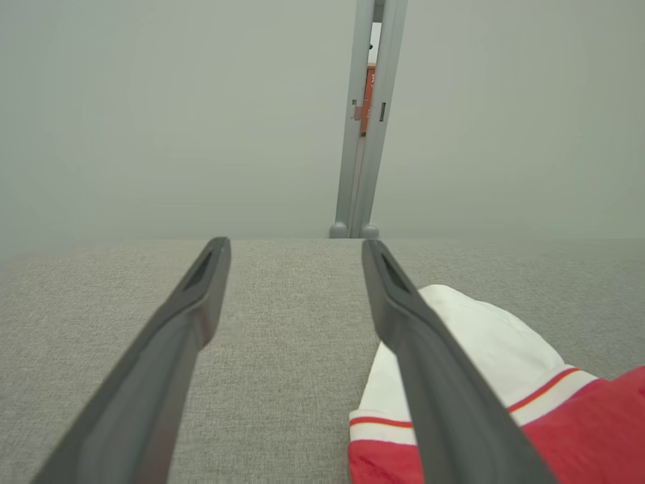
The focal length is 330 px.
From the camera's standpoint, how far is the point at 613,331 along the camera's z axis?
304 millimetres

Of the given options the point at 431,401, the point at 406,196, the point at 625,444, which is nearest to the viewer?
the point at 431,401

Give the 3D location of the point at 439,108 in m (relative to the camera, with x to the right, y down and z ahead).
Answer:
(0.223, -0.257, 0.642)

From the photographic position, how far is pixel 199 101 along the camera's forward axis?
0.573 meters

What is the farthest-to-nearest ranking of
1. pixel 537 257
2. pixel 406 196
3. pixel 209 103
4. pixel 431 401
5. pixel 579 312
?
pixel 406 196 > pixel 209 103 > pixel 537 257 > pixel 579 312 > pixel 431 401

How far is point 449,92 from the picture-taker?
62.9 cm

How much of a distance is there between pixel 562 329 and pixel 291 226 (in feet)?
1.722

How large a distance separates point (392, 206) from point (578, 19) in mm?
467

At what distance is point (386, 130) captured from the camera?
650 mm

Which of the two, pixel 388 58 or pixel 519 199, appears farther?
pixel 519 199

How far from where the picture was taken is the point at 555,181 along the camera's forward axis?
2.494ft

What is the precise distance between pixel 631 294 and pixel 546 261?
0.268 feet

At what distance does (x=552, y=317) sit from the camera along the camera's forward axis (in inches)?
12.25

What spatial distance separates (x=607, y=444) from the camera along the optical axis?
0.556ft

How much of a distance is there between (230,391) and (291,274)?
0.466ft

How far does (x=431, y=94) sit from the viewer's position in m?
0.627

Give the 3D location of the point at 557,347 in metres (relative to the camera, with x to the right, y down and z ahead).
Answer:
(0.187, 0.084, 0.278)

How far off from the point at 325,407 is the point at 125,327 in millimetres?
171

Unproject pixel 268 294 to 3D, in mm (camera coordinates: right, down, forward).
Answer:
(-50, 49, 304)

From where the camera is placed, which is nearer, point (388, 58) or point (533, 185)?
point (388, 58)

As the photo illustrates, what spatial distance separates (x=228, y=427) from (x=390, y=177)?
0.598 metres

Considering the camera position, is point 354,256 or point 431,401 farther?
point 354,256

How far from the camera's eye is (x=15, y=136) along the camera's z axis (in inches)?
21.26
